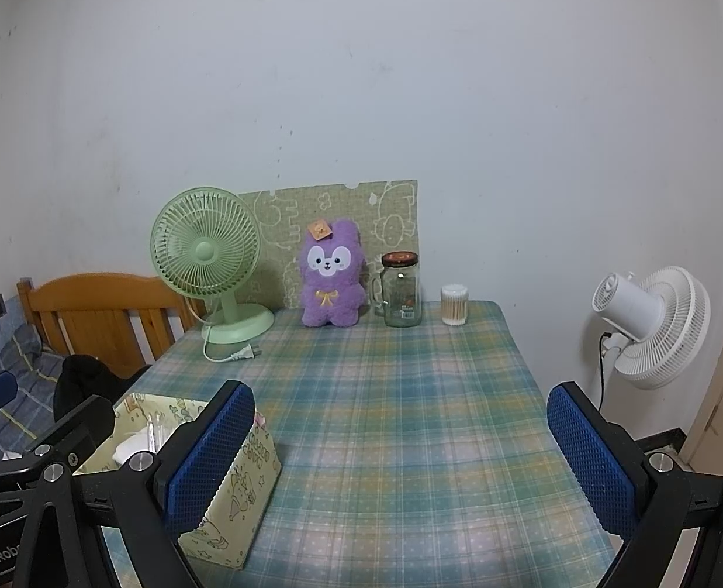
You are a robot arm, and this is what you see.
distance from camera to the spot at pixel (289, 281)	85.1 cm
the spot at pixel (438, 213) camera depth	75.6 cm
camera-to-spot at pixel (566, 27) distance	54.9 cm
